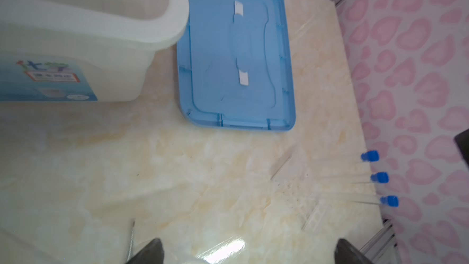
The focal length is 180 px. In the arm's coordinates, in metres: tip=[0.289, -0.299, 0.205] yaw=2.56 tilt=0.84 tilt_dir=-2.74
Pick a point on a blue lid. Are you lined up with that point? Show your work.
Blue lid: at (233, 56)
Spot straight below the gripper: (173, 209)
Offset right in the image: about 0.086 m
Offset up in the image: about 0.257 m
Image right, in the arm's axes = (cos(yaw), sin(yaw)) = (cos(2.56), sin(2.56)) = (-0.836, 0.549)
Image up, in the arm's axes = (-sin(yaw), cos(yaw)) = (-0.549, -0.836)
Move = offset right * image right + offset up * image up = 0.086 * (-0.836, 0.549) + 0.257 * (-0.549, -0.836) = (-0.213, -0.168) m
Target = tip + move = (0.289, -0.299) + (-0.213, -0.168) = (0.076, -0.467) m
Length of the move = sqrt((-0.213)^2 + (-0.168)^2) = 0.271 m
Lined up (within 0.02 m)? 0.271 >= 0.02, so no
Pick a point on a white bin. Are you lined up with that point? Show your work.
White bin: at (82, 39)
Spot straight below the gripper: (173, 209)
Offset right in the image: about -0.083 m
Offset up in the image: about 0.101 m
Image right, in the arm's axes = (cos(yaw), sin(yaw)) = (cos(2.56), sin(2.56)) = (-0.836, 0.549)
Image up, in the arm's axes = (-sin(yaw), cos(yaw)) = (-0.549, -0.836)
Move = offset right * image right + offset up * image up = -0.083 * (-0.836, 0.549) + 0.101 * (-0.549, -0.836) = (0.014, -0.130) m
Target = tip + move = (0.289, -0.299) + (0.014, -0.130) = (0.303, -0.429) m
Length of the move = sqrt(0.014^2 + (-0.130)^2) = 0.131 m
Lined up (within 0.02 m)? 0.131 >= 0.02, so no
